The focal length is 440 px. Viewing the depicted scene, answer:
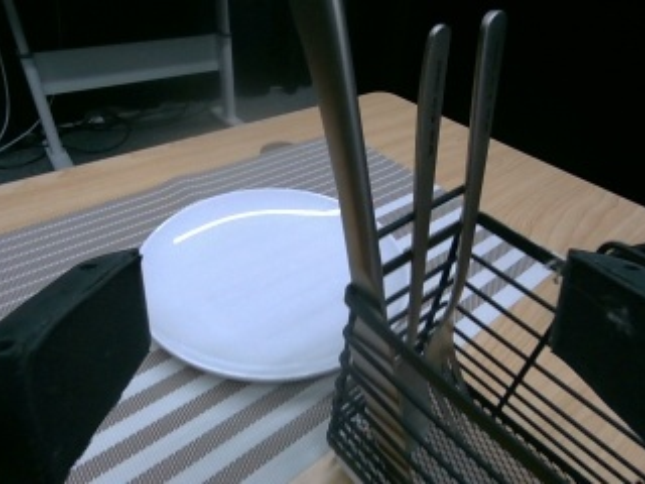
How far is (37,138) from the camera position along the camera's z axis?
5.595ft

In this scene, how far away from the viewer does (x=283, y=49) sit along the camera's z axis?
224.9 cm

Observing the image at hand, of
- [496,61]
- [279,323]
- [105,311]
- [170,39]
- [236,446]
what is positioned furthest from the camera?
[170,39]

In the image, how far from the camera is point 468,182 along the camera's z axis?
0.552 ft

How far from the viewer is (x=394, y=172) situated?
0.480 meters

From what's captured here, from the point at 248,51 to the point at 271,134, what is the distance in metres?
1.814

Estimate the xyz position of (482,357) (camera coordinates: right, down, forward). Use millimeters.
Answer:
(106, 77, 294)

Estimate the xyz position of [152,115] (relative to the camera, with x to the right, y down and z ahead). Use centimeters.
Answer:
(-77.9, -57.6, 197.0)

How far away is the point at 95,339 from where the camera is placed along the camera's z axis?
70 millimetres

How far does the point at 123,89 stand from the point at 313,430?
81.11 inches

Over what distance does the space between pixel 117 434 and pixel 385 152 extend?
400 mm

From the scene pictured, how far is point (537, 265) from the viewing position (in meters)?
0.375

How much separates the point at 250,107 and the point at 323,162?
182.2cm

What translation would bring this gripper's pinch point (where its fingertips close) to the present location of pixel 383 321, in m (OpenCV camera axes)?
(0.015, 0.019, 0.031)

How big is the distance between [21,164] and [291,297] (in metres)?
1.702

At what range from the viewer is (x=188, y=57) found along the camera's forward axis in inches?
68.66

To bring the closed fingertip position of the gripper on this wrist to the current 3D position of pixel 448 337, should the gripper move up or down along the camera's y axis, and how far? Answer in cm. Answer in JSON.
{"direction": "down", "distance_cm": 4.0}

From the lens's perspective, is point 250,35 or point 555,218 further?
point 250,35

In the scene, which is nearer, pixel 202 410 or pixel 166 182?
pixel 202 410

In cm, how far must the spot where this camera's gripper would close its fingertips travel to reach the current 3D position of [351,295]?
3.8

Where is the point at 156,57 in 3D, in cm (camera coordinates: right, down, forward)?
(-64.8, -71.8, 167.4)

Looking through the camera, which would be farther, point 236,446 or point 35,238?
point 35,238

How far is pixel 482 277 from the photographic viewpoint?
357 mm

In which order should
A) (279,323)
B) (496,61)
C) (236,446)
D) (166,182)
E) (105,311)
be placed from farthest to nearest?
(166,182)
(279,323)
(236,446)
(496,61)
(105,311)

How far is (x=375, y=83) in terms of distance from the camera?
4.904 ft

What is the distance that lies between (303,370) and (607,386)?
19.1 cm

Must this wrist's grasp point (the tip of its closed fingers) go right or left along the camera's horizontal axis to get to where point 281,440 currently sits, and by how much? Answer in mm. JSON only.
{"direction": "left", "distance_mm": 28}
